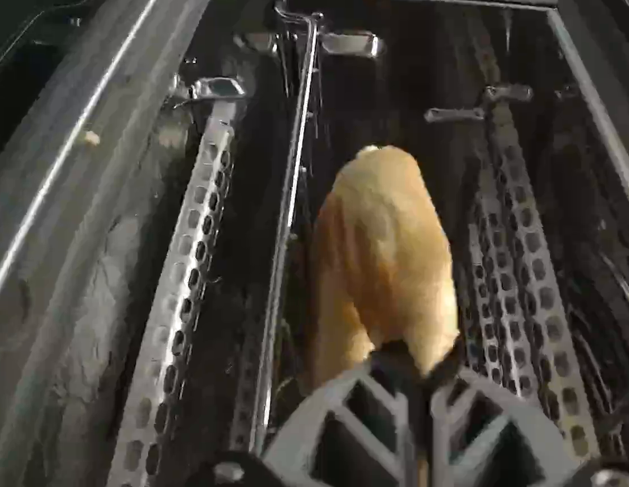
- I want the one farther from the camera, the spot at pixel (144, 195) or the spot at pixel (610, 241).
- The spot at pixel (144, 195)
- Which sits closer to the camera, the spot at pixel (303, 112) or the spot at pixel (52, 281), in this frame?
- The spot at pixel (52, 281)
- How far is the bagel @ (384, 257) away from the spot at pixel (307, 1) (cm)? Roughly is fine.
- 15 cm
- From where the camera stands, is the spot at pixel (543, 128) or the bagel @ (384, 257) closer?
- The bagel @ (384, 257)
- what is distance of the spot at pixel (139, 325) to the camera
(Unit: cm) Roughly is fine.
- 21 cm
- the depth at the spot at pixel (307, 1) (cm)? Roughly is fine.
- 23 cm
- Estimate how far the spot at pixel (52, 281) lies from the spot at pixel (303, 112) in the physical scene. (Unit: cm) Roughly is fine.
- 9 cm
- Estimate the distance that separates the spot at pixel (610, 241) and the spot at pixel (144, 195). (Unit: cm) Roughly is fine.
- 18 cm
